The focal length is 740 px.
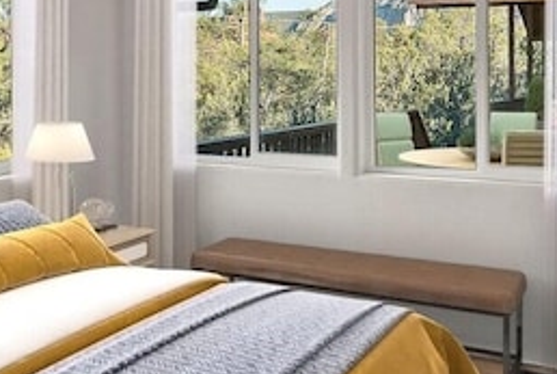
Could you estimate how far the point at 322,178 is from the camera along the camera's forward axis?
418 cm

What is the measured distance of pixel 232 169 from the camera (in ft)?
14.6

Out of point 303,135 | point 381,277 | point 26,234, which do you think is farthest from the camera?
point 303,135

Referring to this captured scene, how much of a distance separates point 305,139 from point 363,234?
2.24ft

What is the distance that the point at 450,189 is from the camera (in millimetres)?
3829

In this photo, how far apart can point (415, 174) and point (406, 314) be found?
4.89 feet

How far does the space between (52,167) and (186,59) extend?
1.01 m

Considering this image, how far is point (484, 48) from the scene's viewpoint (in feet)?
12.3

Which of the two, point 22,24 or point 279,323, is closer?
point 279,323

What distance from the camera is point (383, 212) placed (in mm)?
4014

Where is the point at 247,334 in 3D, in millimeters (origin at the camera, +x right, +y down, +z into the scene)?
(-94, 442, 2354)

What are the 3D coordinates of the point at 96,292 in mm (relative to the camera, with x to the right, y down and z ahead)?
(-639, 363, 2693)

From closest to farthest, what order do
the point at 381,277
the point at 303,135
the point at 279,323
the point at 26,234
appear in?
1. the point at 279,323
2. the point at 26,234
3. the point at 381,277
4. the point at 303,135

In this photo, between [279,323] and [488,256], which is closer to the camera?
[279,323]

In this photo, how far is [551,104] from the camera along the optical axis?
3.43m

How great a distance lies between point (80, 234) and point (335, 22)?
1846mm

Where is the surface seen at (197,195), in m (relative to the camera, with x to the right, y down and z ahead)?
(-0.49, 0.04, 4.57)

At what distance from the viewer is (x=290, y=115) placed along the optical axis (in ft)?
14.5

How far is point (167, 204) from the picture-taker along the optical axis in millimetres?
4515

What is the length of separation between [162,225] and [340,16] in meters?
1.64

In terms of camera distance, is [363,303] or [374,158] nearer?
[363,303]

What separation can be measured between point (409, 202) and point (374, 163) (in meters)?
0.33

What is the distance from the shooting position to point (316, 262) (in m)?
3.79
